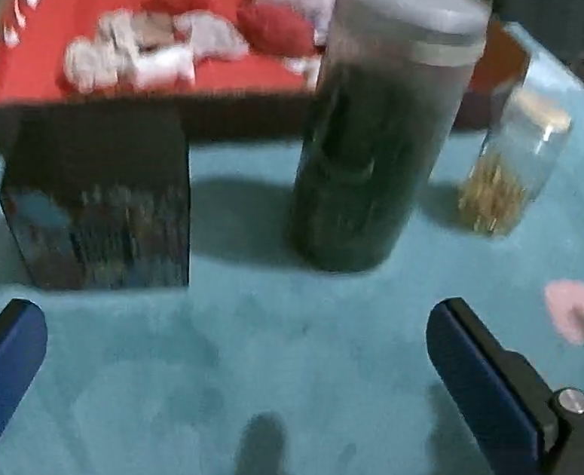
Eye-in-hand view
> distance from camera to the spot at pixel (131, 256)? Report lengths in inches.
7 inches.
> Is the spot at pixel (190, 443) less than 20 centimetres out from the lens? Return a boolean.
True
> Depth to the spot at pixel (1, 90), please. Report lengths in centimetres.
21 centimetres.
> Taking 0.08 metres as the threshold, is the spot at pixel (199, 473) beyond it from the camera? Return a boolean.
True
